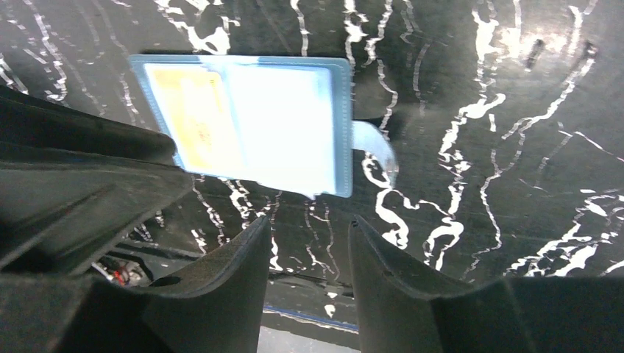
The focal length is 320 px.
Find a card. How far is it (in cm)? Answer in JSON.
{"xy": [195, 118], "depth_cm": 23.7}
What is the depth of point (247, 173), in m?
0.257
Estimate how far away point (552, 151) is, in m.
0.182
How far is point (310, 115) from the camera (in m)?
0.205
